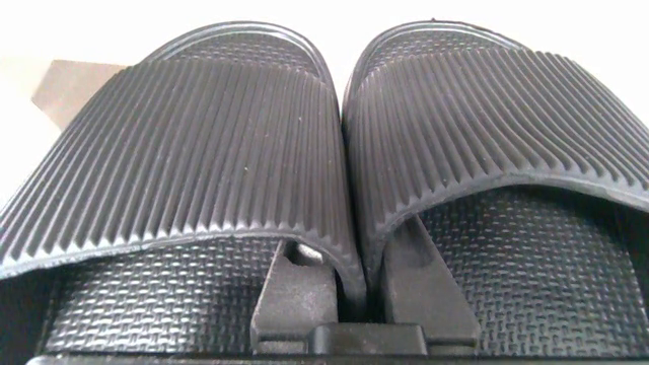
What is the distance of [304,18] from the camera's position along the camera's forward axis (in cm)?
22.5

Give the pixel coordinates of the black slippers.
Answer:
(233, 132)

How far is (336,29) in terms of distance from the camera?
0.719 ft
